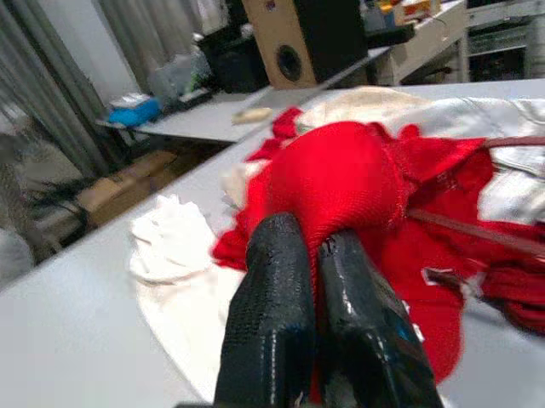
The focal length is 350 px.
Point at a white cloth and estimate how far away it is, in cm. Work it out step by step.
Position in the image: (184, 292)
Edges: (149, 324), (231, 268)
Span in the image = sqrt((231 - 149)^2 + (324 - 268)^2) = 99 px
Physical span: about 11.4 cm
Distance from the camera = focal length * physical span / span in the image = 350 * 11.4 / 99 = 40.3 cm
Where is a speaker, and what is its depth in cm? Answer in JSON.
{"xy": [309, 38], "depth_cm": 92.1}
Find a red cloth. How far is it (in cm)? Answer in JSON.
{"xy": [345, 176], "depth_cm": 8.9}
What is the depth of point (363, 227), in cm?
8.3
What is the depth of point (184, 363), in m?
0.34
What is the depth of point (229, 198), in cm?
59.6
